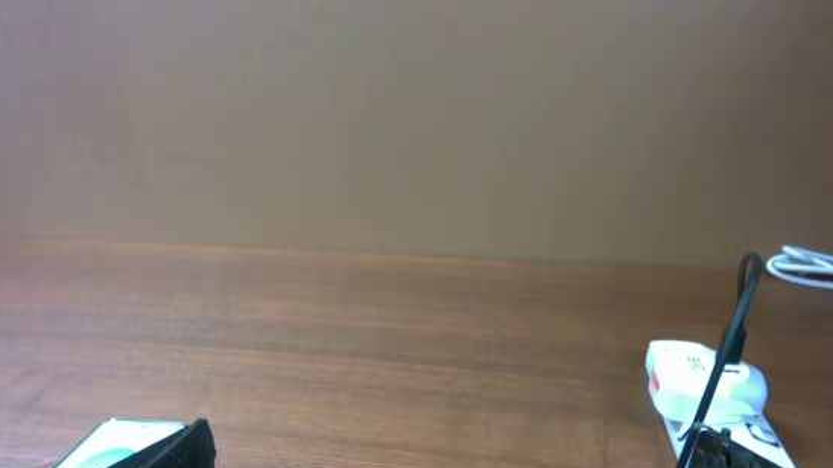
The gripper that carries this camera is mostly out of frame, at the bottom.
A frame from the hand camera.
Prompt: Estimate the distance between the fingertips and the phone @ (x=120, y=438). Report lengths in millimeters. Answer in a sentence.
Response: I'd put it at 347 millimetres.

